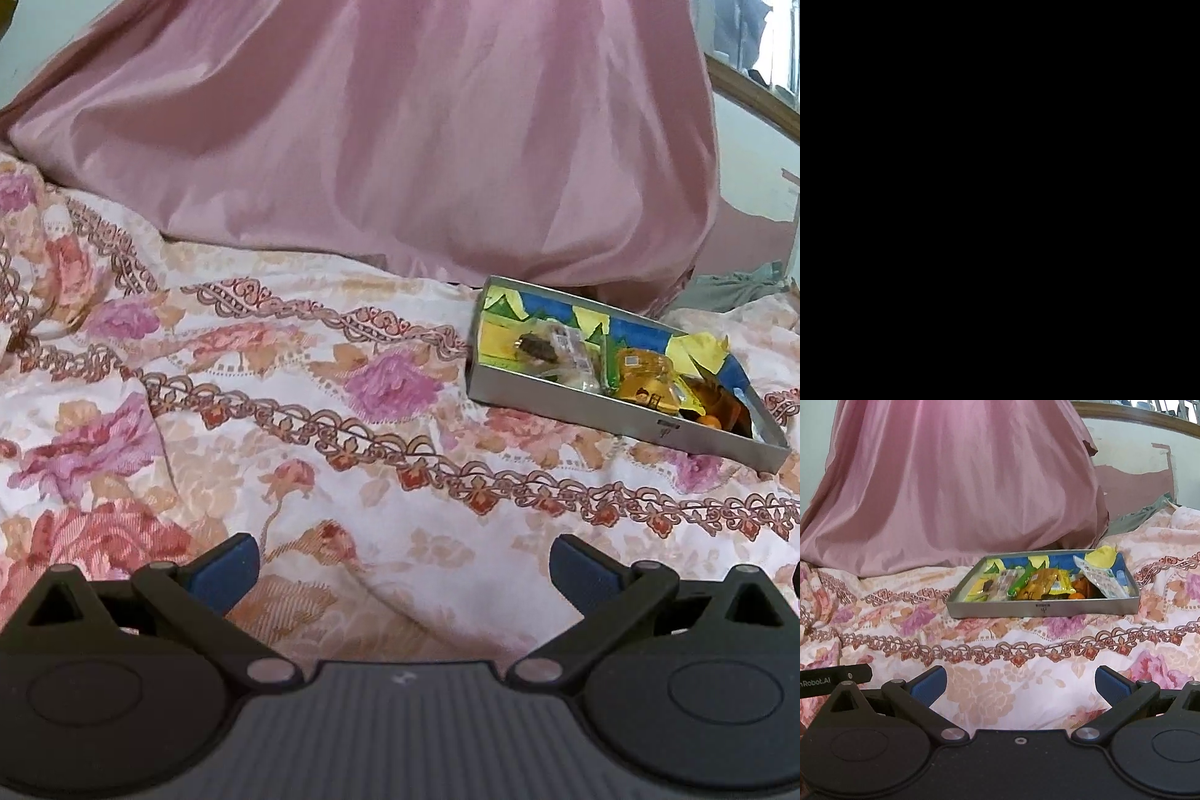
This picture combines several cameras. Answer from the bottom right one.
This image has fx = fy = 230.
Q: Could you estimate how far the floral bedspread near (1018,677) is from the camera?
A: approx. 11.1 in
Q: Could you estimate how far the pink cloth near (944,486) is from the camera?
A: approx. 27.4 in
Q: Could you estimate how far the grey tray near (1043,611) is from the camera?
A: approx. 15.0 in
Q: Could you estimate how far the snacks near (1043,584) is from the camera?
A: approx. 16.0 in
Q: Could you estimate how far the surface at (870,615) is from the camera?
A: approx. 19.4 in
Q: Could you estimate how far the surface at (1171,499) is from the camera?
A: approx. 27.8 in
